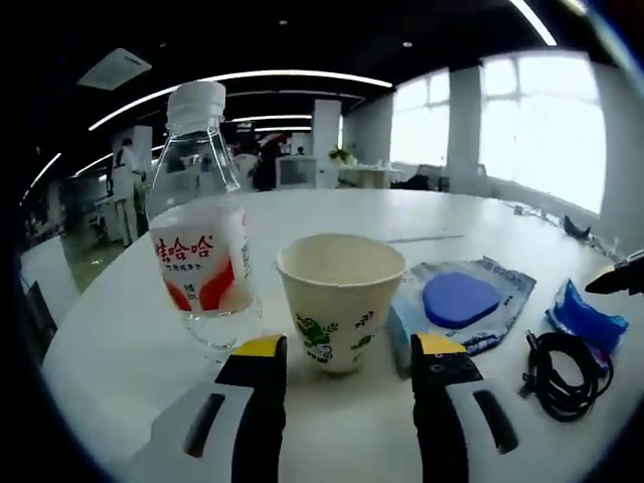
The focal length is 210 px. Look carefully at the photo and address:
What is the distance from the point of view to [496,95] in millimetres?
1655

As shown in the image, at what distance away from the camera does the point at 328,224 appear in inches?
17.05

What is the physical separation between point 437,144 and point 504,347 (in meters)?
3.652

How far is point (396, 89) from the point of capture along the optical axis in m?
3.633

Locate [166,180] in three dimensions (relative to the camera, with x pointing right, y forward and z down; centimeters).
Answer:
(-7.9, 6.8, -3.0)

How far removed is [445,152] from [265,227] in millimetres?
3302

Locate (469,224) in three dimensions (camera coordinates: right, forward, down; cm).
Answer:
(34.3, 50.4, -5.9)

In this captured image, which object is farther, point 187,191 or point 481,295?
point 481,295

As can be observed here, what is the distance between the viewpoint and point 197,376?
4.26 inches

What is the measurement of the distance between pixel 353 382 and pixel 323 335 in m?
0.050

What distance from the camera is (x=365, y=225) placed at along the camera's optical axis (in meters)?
0.437

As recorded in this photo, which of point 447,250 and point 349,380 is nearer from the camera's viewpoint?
point 349,380

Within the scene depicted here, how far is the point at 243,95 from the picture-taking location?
12.140 ft

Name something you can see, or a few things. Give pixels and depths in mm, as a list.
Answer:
- paper cup (339, 300): 99 mm
- bottle (203, 236): 80 mm

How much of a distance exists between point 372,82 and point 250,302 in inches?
180.64

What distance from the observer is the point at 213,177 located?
0.082m

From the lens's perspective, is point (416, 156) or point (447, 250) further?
point (416, 156)

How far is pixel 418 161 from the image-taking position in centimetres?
352.3
